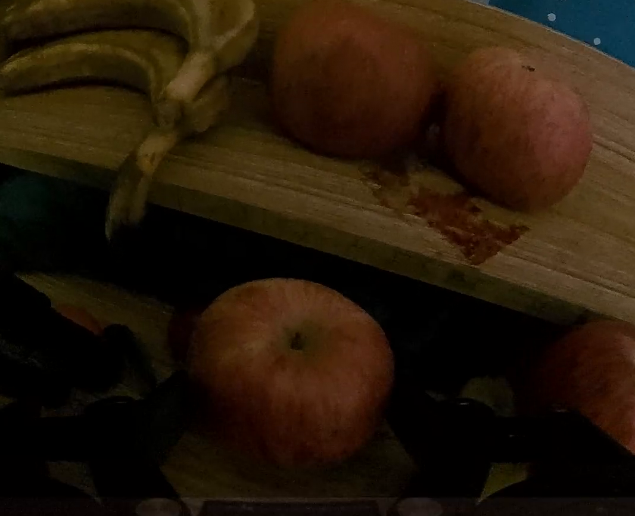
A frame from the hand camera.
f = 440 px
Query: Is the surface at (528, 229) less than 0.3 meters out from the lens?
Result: Yep
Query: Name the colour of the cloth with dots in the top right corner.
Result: It is blue.
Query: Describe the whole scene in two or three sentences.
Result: Bananas and two apples rest on a wooden surface across the upper part of a dimly lit view, with a reddish-brown stain near the apples. Below it, another apple sits between dark gripper parts, and part of one more shows at the right edge. A bit of blue fabric with pale dots is visible in the top right corner.
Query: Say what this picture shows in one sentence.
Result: A dim view from a gripper's camera shows apples and bananas on and below a wooden surface, with dark gripper parts along the lower edge.
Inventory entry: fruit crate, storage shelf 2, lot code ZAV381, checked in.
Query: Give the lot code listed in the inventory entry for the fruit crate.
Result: The lot code is ZAV381.
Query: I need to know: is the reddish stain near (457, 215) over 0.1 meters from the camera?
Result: Yep
